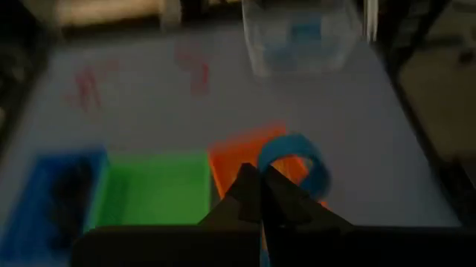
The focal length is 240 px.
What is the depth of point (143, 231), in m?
0.035
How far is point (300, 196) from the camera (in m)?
0.075
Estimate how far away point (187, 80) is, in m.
0.473
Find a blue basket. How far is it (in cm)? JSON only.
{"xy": [32, 229], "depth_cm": 33.0}
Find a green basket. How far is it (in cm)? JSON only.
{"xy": [152, 189], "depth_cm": 36.6}
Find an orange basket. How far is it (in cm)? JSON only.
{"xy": [236, 152], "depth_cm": 33.4}
